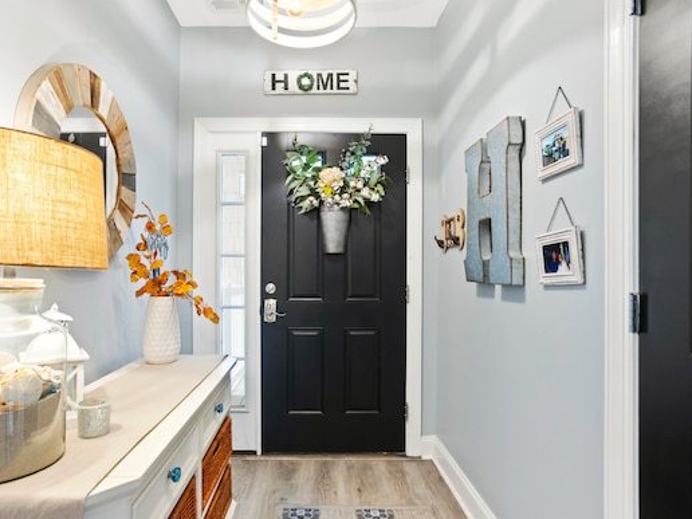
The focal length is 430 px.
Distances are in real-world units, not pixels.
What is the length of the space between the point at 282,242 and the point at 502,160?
1.47 meters

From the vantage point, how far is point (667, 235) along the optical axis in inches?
42.0

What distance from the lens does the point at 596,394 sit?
1.28 m

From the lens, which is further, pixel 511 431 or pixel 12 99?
pixel 511 431

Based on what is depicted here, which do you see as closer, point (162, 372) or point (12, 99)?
point (12, 99)

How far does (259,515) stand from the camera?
6.91 feet

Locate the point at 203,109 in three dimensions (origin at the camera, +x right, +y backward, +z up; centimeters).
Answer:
(-96, -283, 100)

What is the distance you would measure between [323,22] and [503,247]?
1.20m

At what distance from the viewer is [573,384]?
4.56 feet

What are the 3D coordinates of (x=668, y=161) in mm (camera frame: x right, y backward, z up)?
(752, -1061, 229)

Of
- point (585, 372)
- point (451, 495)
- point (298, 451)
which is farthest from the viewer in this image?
point (298, 451)

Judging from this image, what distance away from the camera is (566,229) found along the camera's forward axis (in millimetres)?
1399

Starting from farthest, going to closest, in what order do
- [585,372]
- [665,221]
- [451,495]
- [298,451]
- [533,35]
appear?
[298,451] → [451,495] → [533,35] → [585,372] → [665,221]

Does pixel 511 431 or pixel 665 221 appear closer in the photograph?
pixel 665 221

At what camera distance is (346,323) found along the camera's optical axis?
2819mm

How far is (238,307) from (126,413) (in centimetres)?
161

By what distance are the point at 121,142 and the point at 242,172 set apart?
1.03 meters

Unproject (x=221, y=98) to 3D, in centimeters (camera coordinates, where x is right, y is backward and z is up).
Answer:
(-83, -284, 107)

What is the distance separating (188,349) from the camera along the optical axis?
2.78m

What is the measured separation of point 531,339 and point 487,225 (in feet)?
1.98

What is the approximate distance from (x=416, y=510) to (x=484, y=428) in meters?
0.58

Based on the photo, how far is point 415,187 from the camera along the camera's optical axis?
2872mm

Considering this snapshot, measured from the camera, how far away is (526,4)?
172cm
